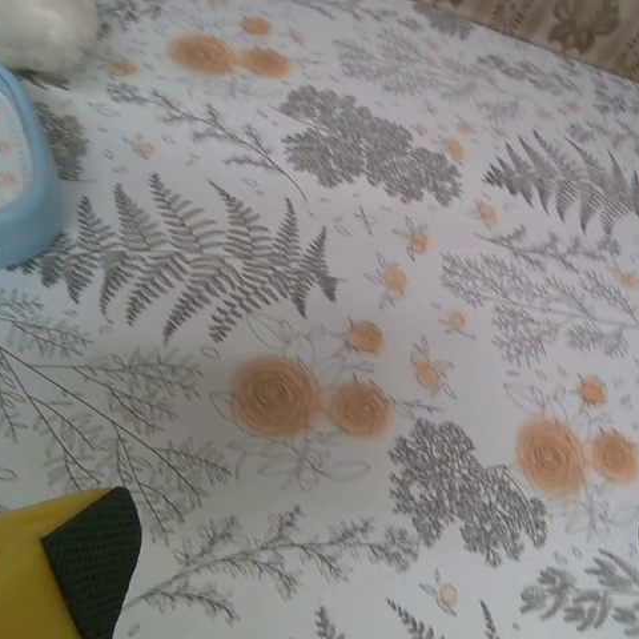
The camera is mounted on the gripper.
What's the distance between the gripper's fingertips and the plush dog? Use cm.
26.7cm
